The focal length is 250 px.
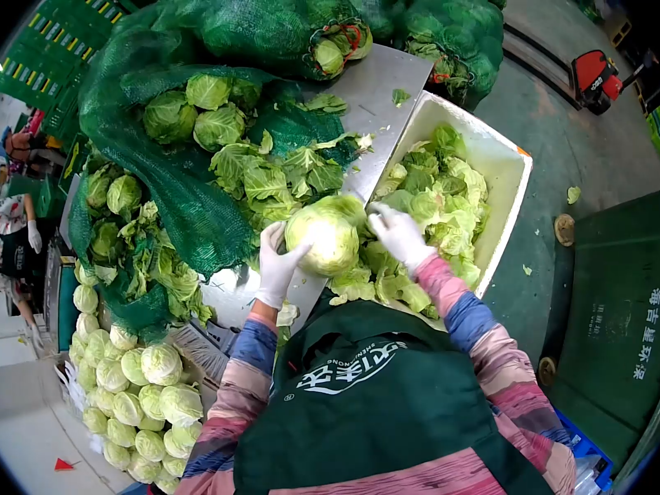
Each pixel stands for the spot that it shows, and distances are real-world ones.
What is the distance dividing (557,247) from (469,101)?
3.662ft

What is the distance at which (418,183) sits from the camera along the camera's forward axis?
0.650 metres

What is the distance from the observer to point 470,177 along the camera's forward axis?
774 millimetres

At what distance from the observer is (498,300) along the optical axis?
48.84 inches

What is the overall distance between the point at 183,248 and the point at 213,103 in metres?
0.348

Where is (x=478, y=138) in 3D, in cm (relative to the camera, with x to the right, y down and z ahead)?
(50.6, -37.5, 69.8)

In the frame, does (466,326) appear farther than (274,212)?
No

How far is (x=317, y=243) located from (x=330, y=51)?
47.7 cm

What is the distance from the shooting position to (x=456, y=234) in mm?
663

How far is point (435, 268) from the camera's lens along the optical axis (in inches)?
15.06

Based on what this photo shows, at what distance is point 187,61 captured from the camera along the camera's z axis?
447mm

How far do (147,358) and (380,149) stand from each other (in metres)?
0.820

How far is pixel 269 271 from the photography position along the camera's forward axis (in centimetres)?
41.3

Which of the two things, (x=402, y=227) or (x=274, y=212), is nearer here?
(x=402, y=227)

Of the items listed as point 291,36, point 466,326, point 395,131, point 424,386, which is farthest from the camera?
point 395,131

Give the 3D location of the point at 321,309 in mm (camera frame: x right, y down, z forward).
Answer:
(-20, 146, 589)

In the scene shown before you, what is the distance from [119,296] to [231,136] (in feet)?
2.164

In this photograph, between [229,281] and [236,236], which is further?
[229,281]

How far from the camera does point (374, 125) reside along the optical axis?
0.579m

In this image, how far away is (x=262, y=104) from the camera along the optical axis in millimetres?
628

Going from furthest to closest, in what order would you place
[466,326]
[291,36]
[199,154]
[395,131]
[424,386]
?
[199,154] → [395,131] → [291,36] → [466,326] → [424,386]

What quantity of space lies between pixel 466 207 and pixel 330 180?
45.4 centimetres

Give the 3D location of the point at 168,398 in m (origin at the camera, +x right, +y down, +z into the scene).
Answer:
(-0.431, 0.401, 0.483)
